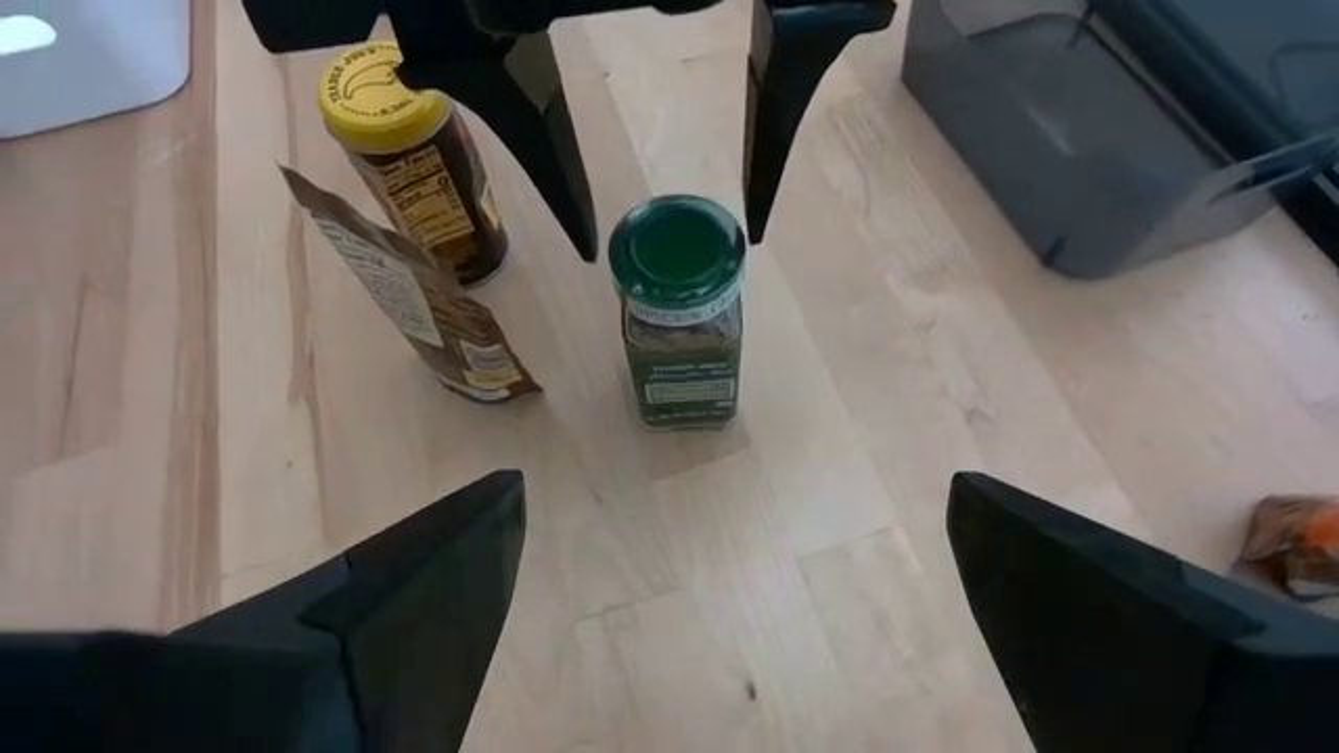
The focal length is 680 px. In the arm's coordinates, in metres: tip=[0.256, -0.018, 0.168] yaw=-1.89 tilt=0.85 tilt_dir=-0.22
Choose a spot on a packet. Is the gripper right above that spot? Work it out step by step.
Packet: at (409, 293)
Spot straight below the gripper: (747, 638)
Gap right in the image ≈ -0.118 m
Gap up in the image ≈ 0.108 m
Image right, in the arm's axes = (cos(yaw), sin(yaw)) = (cos(-1.89), sin(-1.89)) = (-0.314, -0.949)
Image up, in the arm's axes = (-sin(yaw), cos(yaw)) = (0.949, -0.314)
Move = gap right * image right + gap up * image up = -0.118 * (-0.314, -0.949) + 0.108 * (0.949, -0.314) = (0.140, 0.078) m
New position = tip + move = (0.256, -0.018) + (0.140, 0.078) = (0.396, 0.060) m
Length of the move = sqrt(0.140^2 + 0.078^2) = 0.160 m
Lined up (within 0.02 m)? 0.160 >= 0.02, so no
